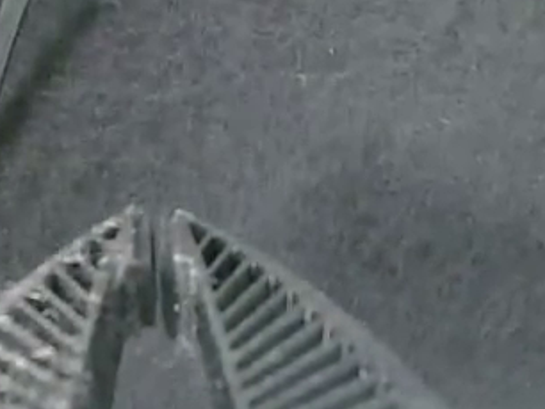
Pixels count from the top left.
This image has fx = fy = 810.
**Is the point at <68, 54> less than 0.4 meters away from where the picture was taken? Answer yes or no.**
yes

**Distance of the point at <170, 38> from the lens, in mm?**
around 170 millimeters

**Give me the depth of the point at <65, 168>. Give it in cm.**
around 16.9 centimeters

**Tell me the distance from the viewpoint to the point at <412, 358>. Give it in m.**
around 0.171 meters

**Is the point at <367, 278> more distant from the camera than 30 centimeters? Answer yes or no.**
no

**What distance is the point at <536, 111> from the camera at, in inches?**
around 6.8 inches

